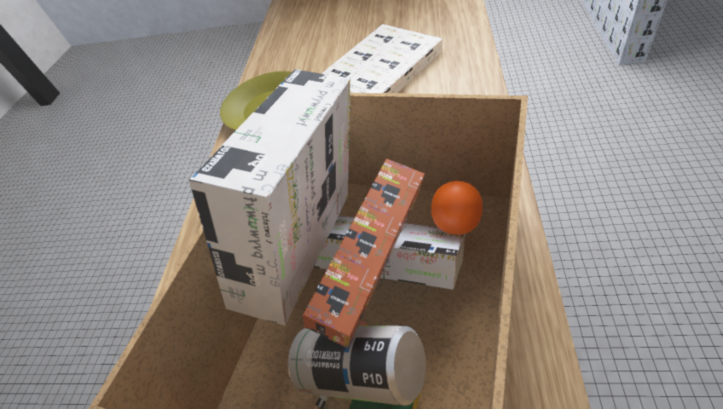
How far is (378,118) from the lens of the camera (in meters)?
0.542

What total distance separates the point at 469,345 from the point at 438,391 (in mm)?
61

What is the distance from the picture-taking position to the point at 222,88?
2454 millimetres

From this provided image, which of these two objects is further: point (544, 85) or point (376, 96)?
point (544, 85)

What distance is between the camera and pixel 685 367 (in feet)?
3.717

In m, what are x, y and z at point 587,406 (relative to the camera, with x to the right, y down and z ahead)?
(0.221, 0.197, 0.419)

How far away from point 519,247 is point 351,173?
0.258 metres

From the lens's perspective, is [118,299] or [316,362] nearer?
[316,362]

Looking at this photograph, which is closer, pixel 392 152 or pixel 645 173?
pixel 392 152

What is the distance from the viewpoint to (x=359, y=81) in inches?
31.24

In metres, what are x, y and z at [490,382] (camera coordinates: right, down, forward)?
(0.134, 0.185, 0.446)

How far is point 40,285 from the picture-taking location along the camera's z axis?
1.749 metres

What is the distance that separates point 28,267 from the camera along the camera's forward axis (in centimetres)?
182.7

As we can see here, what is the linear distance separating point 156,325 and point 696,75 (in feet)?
7.336

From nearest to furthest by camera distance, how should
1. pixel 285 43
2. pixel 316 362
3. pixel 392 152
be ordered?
pixel 316 362, pixel 392 152, pixel 285 43

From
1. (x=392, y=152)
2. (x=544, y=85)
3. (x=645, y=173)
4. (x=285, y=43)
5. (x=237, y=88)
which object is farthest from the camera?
(x=544, y=85)

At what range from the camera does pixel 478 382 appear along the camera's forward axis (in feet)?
1.471

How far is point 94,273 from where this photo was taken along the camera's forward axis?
1.735 m

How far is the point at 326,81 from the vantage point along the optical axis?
0.443 meters

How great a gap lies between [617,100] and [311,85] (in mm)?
1800

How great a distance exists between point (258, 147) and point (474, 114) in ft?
0.875

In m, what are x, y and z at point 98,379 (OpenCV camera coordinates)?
(-0.877, 0.584, 1.432)

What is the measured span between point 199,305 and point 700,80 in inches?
85.17
